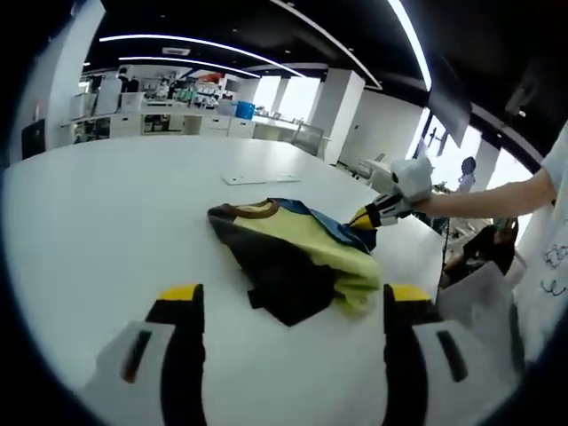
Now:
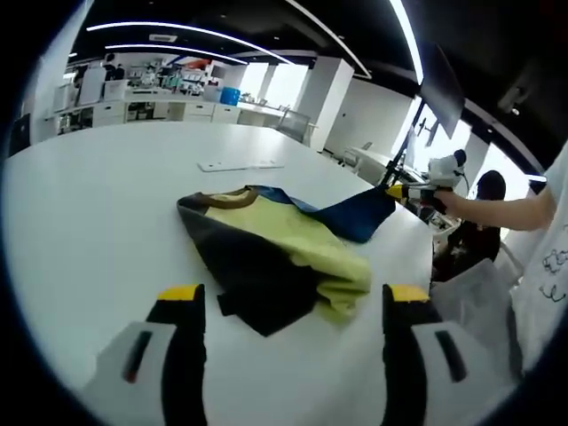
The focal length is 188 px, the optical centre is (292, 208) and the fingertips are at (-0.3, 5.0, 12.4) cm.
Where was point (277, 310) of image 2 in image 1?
[299, 304]
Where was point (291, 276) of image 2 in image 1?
[312, 274]
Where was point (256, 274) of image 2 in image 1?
[281, 273]
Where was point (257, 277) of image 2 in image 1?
[283, 275]
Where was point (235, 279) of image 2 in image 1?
[263, 277]
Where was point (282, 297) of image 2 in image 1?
[304, 293]
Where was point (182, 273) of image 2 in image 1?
[212, 273]
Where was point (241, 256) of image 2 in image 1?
[269, 257]
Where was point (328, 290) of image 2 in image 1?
[344, 287]
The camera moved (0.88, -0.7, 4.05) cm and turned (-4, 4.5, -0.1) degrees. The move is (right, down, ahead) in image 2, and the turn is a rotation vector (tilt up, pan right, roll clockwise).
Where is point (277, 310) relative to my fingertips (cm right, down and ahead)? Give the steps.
In image 1: (299, 304)
Lens distortion: large, but it mostly cancels out here
Corrected for the turn = (299, 304) rotated by (4, -4.5, 0.1) degrees = (284, 288)
Parallax in y = 288 - 310 = -22 px
Pixels from centre = 288 - 208 = 80 px
Depth = (focal length * move down - pixels from centre * move ahead) / parallax = (188 * (-0.7) - 80 * 4.05) / (-22) = (-131.6 - 324) / (-22) = -455.6 / (-22) = 20.7 cm
Right of the camera ~ -1.8 cm
Down from the camera ~ 12.6 cm
Offset = (right, down, depth) - fingertips = (-1.8, 12.6, 20.7) - (-0.3, 5.0, 12.4) = (-1.5, 7.6, 8.3) cm
If I closed now, would that point be between the fingertips? no
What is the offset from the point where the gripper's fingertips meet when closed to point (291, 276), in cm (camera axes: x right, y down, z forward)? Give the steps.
In image 1: (312, 274)
Lens distortion: too large to triangulate
Depth ~ 21.7 cm
Right of the camera ~ -0.1 cm
Down from the camera ~ 8.3 cm
Offset = (right, down, depth) - fingertips = (-0.1, 8.3, 21.7) - (-0.3, 5.0, 12.4) = (0.2, 3.3, 9.3) cm
If I closed now, would that point be between the fingertips? no
